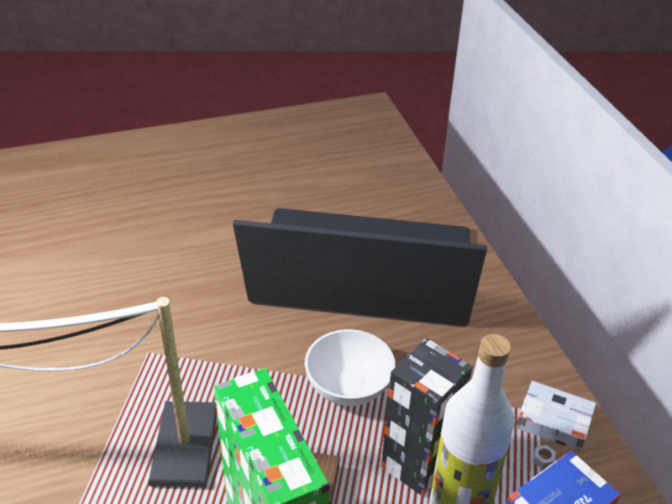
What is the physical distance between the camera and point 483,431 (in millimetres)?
898

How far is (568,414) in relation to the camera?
1.13 meters

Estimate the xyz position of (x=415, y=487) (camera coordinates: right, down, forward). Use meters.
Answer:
(0.100, 0.296, 1.066)

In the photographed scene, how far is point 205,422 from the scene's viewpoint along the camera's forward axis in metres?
1.13

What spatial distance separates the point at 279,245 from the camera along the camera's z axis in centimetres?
116.5

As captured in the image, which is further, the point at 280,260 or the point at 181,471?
the point at 280,260

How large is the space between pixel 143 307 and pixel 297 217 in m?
0.55

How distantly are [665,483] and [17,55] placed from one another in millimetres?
3117

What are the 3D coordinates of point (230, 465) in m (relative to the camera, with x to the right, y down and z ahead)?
(-0.118, 0.239, 0.950)

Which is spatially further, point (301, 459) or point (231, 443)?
point (231, 443)

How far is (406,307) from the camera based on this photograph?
126.1cm

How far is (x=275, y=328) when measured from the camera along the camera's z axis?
128.0cm

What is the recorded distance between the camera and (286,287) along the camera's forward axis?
126.0 centimetres

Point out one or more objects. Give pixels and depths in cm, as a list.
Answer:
- laptop (361, 265): 118.1 cm
- box (556, 416): 113.2 cm

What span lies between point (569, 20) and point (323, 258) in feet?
9.18

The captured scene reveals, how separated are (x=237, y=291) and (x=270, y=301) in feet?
0.22

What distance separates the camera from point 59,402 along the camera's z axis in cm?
116.6

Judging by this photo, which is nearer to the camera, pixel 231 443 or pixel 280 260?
pixel 231 443
